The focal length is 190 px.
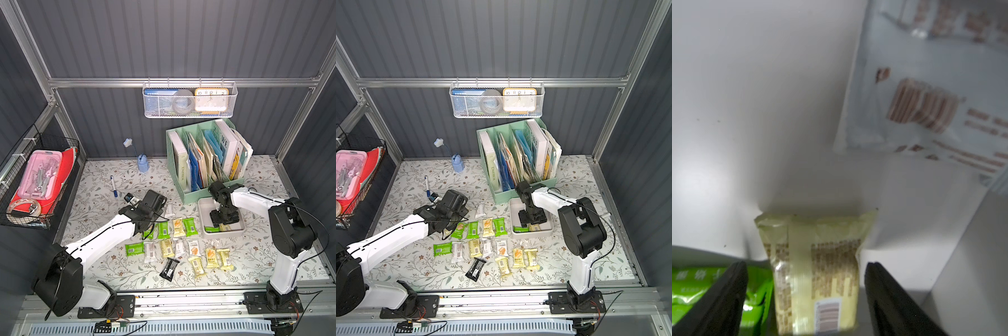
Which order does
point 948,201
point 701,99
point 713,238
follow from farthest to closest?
point 948,201, point 713,238, point 701,99

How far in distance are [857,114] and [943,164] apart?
0.054 m

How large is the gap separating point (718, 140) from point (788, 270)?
0.193 feet

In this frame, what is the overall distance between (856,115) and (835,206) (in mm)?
45

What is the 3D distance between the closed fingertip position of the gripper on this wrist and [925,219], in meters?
0.066

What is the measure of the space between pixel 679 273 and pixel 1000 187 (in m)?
0.151

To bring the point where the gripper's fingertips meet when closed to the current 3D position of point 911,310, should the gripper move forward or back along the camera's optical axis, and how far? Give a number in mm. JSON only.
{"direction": "back", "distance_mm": 26}

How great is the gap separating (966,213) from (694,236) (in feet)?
0.459

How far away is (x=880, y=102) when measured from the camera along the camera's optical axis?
0.207 feet

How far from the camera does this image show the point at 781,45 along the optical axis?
0.197ft

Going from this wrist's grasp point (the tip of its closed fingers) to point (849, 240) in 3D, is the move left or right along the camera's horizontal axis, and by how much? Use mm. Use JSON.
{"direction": "right", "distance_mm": 19}

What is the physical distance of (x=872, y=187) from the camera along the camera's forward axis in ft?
0.303

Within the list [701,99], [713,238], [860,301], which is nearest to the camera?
[701,99]

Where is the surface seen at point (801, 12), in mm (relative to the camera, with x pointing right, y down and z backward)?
(-12, -46, -58)

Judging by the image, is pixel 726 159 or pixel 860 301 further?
pixel 860 301

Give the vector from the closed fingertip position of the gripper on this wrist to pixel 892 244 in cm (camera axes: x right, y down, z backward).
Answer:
(4.4, -0.9, -1.7)

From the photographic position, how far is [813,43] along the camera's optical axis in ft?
0.204

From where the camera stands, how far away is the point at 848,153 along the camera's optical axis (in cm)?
8.2

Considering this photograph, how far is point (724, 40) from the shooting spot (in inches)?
2.17

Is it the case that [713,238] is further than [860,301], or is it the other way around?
[860,301]

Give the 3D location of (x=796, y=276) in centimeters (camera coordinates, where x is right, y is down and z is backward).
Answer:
(-2.0, 4.4, -8.2)

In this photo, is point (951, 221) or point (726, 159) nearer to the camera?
point (726, 159)

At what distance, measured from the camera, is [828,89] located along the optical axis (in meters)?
0.069

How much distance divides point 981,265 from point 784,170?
0.108 m

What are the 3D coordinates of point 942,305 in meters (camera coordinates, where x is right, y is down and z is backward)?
(0.060, 0.077, -0.127)

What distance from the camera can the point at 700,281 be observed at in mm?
82

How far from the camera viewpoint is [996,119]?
0.073 m
